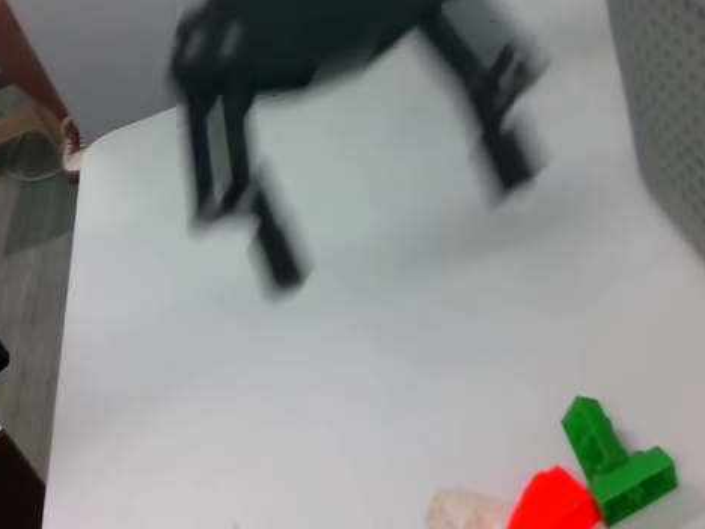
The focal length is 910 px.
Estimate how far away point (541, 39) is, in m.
0.626
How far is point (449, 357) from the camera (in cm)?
42.6
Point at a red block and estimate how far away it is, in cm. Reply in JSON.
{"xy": [555, 502], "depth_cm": 33.4}
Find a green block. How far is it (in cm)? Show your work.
Location: (589, 430)
Edges: (573, 402), (609, 470)
Size in pixels = sqrt((609 - 573)^2 + (470 - 402)^2) = 77 px
True size: about 3.0 cm
Depth = focal length * true size / size in pixels = 910 * 3.0 / 77 = 35.5 cm
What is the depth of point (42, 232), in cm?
205.9
